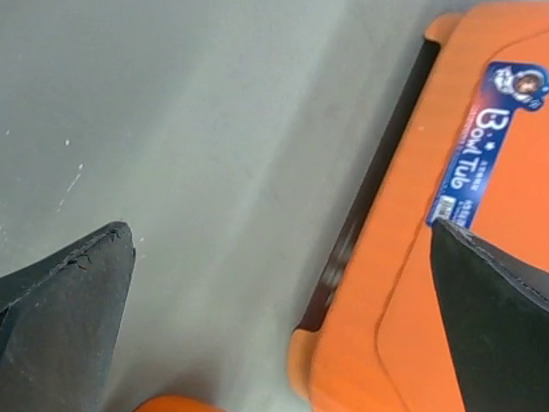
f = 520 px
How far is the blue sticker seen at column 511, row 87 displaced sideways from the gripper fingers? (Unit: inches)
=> Best guess: 5.8 in to the right.
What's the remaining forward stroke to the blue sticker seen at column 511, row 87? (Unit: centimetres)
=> 16.9 cm or so.
